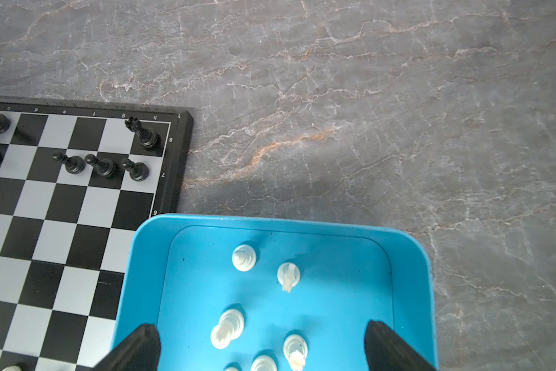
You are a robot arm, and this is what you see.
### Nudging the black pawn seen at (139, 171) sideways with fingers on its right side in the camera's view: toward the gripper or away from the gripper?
away from the gripper

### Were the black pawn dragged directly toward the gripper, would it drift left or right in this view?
right

